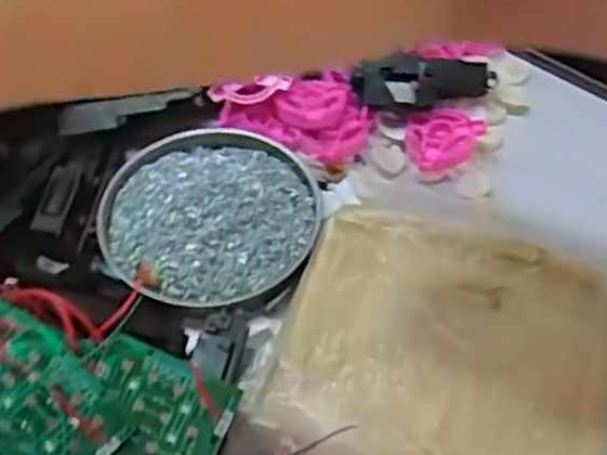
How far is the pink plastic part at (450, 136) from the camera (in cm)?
54.6
